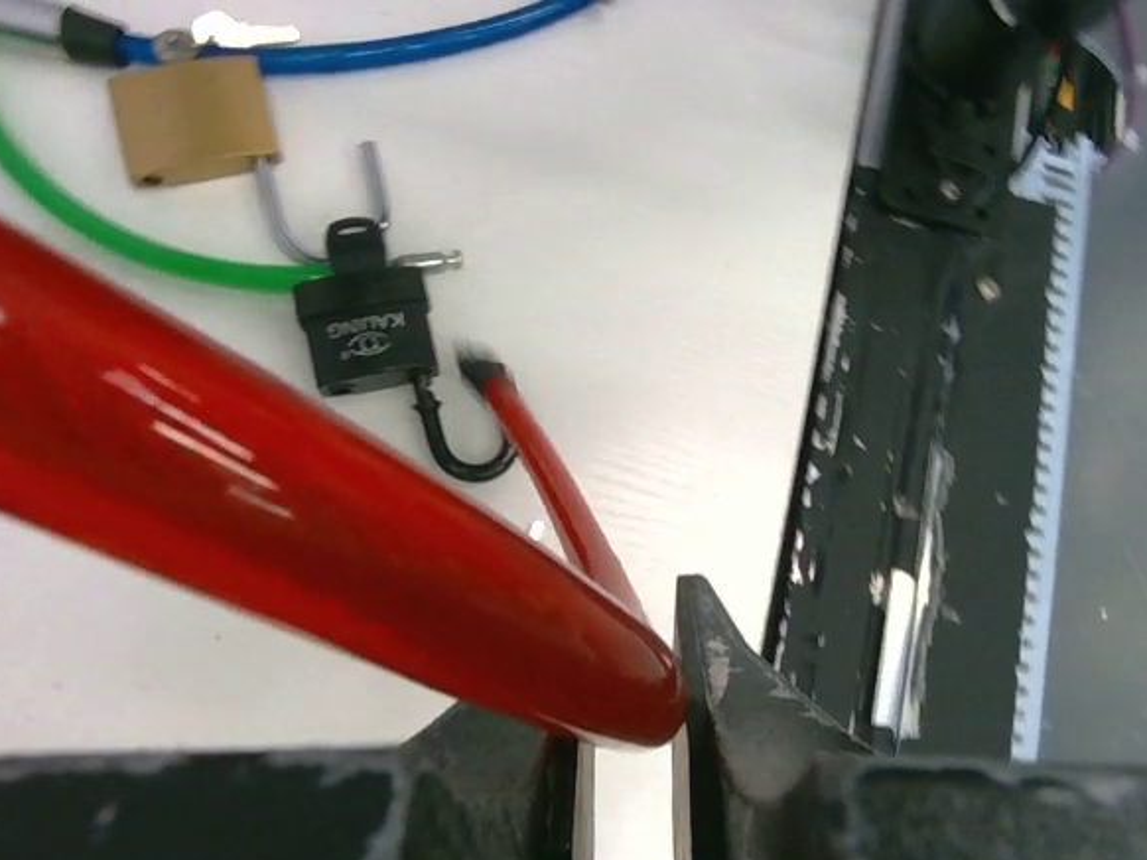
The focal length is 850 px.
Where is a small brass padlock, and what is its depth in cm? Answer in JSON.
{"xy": [190, 107], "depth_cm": 38.8}
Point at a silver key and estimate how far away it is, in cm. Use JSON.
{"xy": [243, 38], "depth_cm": 41.4}
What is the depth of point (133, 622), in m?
0.349
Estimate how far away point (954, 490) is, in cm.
41.0
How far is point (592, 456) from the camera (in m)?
0.393
